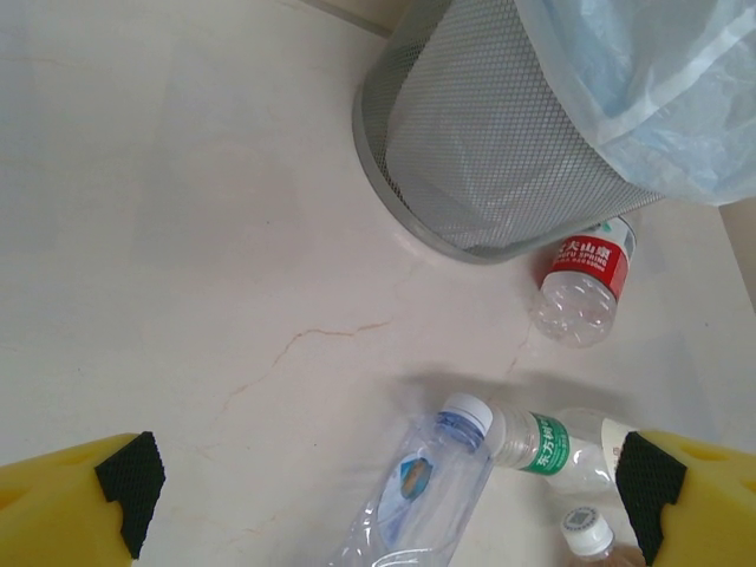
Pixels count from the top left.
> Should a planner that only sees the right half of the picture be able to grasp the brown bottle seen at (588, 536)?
yes
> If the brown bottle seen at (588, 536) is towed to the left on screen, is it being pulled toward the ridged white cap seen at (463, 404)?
yes
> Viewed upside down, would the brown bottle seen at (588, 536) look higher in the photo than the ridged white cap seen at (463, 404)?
yes
